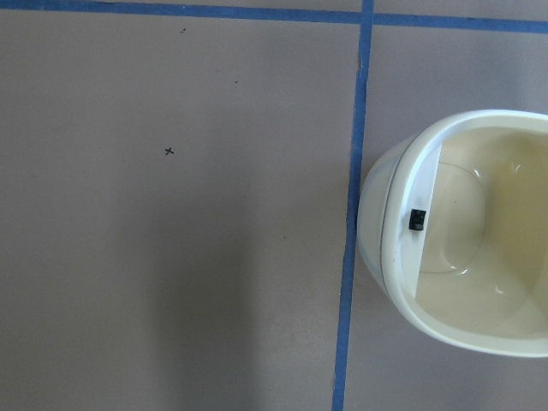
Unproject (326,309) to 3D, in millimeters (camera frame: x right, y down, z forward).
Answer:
(47, 95, 358)

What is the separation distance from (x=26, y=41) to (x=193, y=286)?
26.6 cm

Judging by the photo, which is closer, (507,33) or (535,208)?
(535,208)

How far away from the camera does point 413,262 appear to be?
222 millimetres

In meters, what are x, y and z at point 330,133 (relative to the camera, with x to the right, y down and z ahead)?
(0.049, -0.063, 0.350)

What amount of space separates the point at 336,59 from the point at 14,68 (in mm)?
289

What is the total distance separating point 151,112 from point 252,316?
0.205 metres

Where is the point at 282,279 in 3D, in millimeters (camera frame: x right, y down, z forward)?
(7, 68, 358)

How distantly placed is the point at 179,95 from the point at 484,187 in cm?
27.9

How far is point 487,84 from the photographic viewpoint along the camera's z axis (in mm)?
345

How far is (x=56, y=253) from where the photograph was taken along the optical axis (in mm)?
362

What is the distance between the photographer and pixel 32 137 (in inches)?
14.06

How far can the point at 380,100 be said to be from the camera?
34.8cm

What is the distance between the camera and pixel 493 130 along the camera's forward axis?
0.757ft

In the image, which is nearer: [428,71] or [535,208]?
[535,208]

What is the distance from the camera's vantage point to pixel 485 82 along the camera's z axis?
0.345 m

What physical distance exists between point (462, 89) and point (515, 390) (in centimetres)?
27.5

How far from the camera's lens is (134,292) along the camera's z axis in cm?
36.2

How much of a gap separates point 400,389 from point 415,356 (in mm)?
33

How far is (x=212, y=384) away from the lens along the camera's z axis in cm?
36.4
